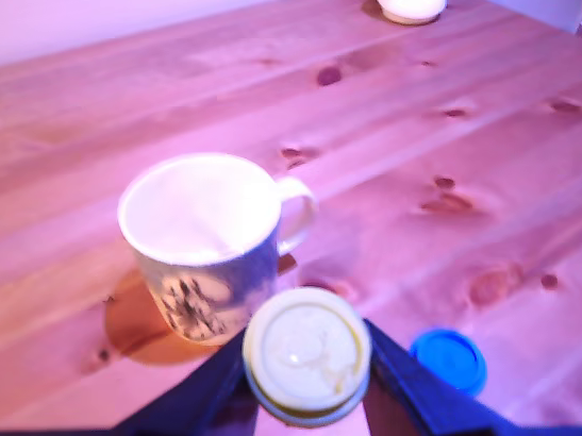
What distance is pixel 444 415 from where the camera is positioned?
79 mm

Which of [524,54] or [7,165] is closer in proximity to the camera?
[7,165]

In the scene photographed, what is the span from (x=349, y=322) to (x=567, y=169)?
1.183 ft

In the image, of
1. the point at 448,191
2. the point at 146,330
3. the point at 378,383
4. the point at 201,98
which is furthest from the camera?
the point at 201,98

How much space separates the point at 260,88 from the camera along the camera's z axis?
49.5 cm

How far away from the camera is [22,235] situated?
34.6 centimetres

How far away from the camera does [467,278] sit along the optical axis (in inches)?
12.49

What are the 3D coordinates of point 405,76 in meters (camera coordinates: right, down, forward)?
(0.121, -0.150, 0.512)

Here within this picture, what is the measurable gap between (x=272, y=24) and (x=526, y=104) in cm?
31.4

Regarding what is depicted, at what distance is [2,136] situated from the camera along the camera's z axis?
434mm

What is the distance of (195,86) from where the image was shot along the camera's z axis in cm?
49.7

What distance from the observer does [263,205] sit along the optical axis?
27.3 centimetres

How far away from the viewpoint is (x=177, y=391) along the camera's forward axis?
0.089 metres

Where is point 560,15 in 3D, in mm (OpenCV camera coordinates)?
(606, -456, 1099)

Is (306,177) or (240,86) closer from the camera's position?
(306,177)

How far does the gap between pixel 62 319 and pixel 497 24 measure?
584mm

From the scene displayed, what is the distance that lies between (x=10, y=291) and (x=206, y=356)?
0.461 feet

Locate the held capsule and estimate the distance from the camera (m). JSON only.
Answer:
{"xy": [306, 354], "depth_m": 0.108}
